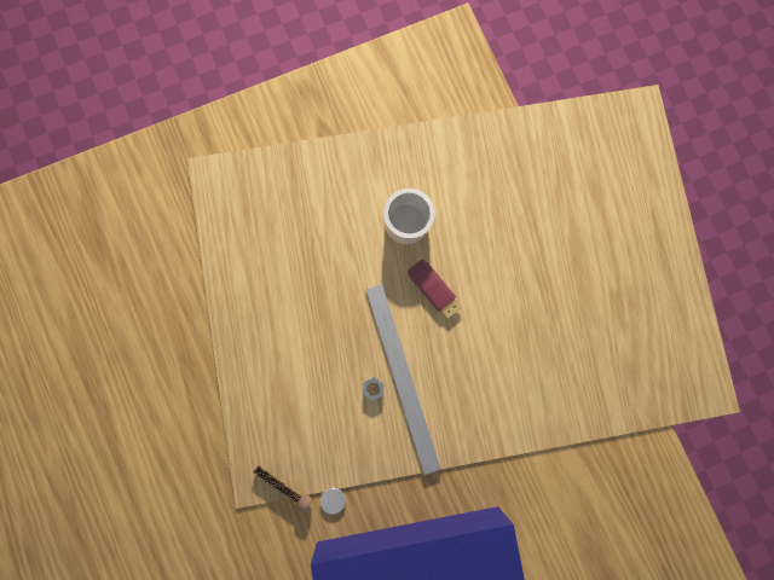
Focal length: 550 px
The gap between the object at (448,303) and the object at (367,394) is 7.2 cm.
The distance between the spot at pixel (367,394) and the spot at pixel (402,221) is 14.3 cm.
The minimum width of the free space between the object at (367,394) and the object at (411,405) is 0.9 cm.
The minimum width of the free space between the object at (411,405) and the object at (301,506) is 8.8 cm.
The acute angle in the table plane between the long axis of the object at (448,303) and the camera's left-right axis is 51 degrees.
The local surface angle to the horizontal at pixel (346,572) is 0 degrees.
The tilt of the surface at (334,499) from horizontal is 0 degrees.
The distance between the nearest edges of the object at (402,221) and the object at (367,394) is 11.1 cm.
